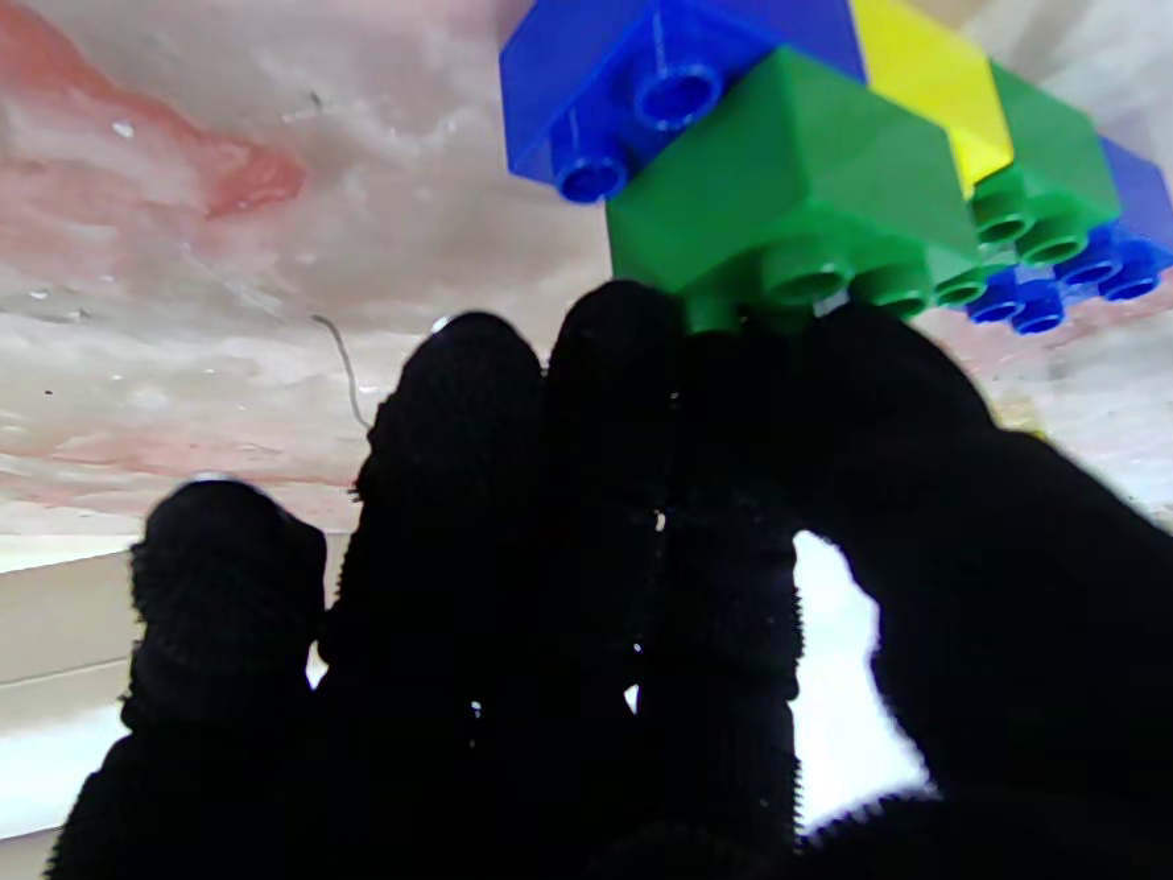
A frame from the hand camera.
The blue brick at (623, 67) — depth? A rough figure will do. Spell it out. Answer: Eight centimetres
What's your best estimate of how long the green brick at (798, 202) is? A rough figure will do. Spell it out. Answer: Four centimetres
How wide does the hand have to open to take the green brick at (798, 202)? A rough figure will do. Spell it out. Answer: Three centimetres
